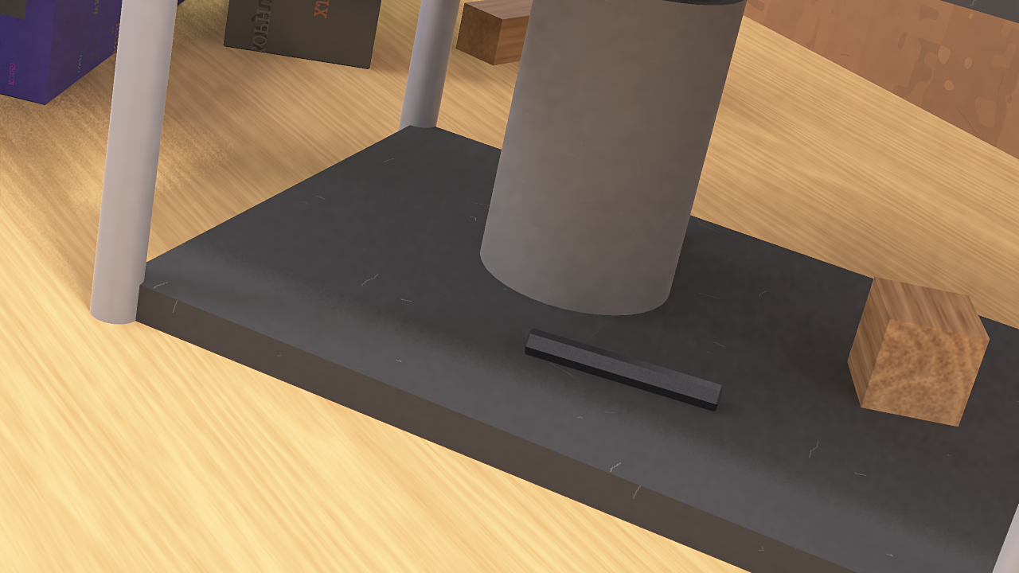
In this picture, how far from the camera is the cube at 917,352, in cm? Measured from the camera, the cube at 917,352 is 55.7 cm away.
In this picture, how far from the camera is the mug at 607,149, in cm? Measured from the camera, the mug at 607,149 is 56.4 cm away.
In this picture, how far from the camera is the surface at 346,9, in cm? Measured from the camera, the surface at 346,9 is 80.6 cm away.
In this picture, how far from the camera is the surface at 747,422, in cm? Measured from the camera, the surface at 747,422 is 54.1 cm away.
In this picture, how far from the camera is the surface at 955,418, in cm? Measured from the camera, the surface at 955,418 is 56.6 cm away.
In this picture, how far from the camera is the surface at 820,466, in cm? Measured from the camera, the surface at 820,466 is 52.4 cm away.
